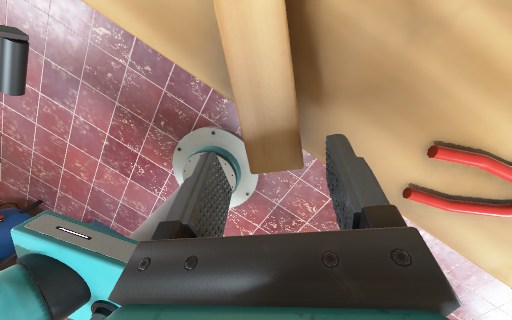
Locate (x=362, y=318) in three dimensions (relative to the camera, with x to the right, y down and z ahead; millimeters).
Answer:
(24, 36, 45)

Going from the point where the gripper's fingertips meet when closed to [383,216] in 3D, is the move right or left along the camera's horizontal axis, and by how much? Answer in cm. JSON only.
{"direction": "right", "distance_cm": 3.2}

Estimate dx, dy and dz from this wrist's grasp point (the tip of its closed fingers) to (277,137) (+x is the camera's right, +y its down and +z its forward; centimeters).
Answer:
(0.4, -2.0, 0.5)

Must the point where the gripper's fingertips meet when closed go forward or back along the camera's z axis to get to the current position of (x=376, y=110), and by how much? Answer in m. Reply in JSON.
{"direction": "forward", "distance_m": 0.045}

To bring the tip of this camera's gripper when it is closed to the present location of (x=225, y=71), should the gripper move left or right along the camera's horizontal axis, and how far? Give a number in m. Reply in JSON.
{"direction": "left", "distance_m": 0.039}

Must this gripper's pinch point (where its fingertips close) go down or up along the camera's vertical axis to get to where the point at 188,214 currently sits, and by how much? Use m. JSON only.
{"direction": "down", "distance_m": 0.020}

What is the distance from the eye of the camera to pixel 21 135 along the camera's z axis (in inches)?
54.24

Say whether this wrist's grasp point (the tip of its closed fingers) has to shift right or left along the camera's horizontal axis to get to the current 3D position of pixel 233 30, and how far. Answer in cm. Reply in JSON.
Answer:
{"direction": "left", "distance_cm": 2.4}

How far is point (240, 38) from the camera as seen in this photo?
11.7cm

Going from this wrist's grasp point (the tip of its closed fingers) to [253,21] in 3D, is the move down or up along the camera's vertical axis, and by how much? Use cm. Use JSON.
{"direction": "up", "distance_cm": 8.3}

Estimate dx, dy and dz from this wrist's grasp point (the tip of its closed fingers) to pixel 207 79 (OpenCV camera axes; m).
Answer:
(-0.057, -0.080, 0.056)

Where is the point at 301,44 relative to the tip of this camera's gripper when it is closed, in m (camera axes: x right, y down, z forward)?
(0.027, -0.100, 0.034)

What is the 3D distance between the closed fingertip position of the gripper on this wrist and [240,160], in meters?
1.03

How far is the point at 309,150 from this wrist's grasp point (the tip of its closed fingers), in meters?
0.08

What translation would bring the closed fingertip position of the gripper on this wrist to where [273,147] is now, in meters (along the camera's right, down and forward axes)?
(0.001, -0.013, 0.008)

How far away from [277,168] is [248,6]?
0.10m

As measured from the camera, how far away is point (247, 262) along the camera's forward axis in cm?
6.1

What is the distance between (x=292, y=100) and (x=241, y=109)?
34 millimetres

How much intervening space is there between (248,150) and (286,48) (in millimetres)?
68

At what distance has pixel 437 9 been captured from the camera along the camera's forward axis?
0.14 metres
